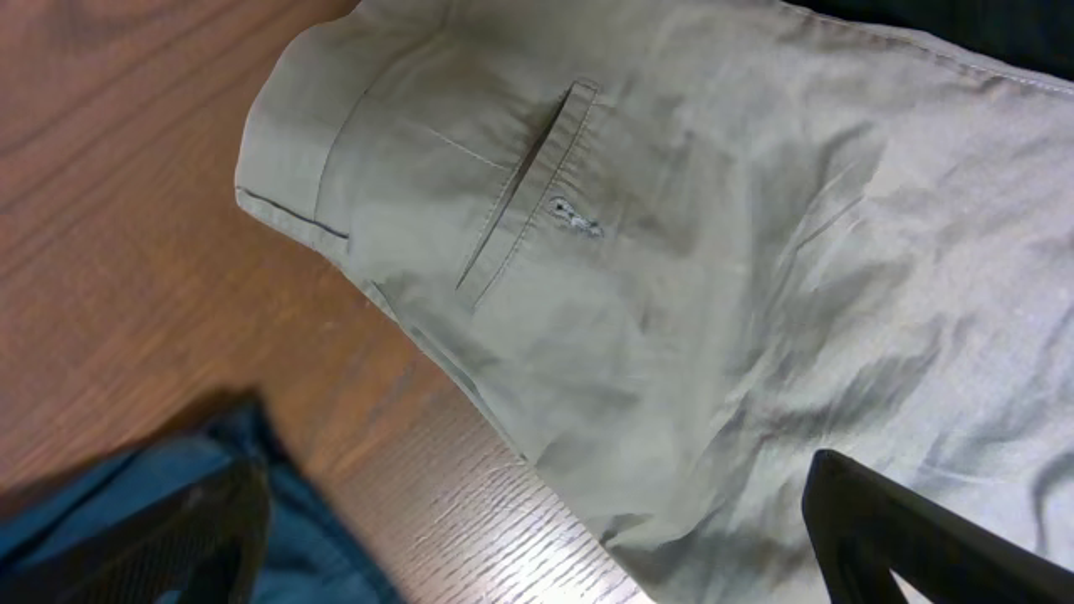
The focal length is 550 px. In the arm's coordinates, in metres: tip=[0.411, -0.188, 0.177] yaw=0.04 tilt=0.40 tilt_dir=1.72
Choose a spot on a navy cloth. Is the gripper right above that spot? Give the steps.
Navy cloth: pixel (319, 569)
Going straight down, the gripper lands at: (548, 368)
Offset right in the image ≈ -0.123 m
Offset up in the image ≈ -0.120 m
Image right, in the arm's axes = (cos(yaw), sin(yaw)) = (cos(0.04), sin(0.04)) = (0.999, 0.040)
Image up, in the arm's axes = (-sin(yaw), cos(yaw)) = (-0.040, 0.999)
Move = offset right · image right + offset up · image up = -0.123 · (0.999, 0.040) + (-0.120) · (-0.040, 0.999) = (-0.118, -0.125) m
New position = tip + move = (0.411, -0.188) + (-0.118, -0.125) = (0.293, -0.313) m
Length of the move = √((-0.118)² + (-0.125)²) = 0.172 m
Lined up (within 0.02 m)? 0.172 ≥ 0.02, so no
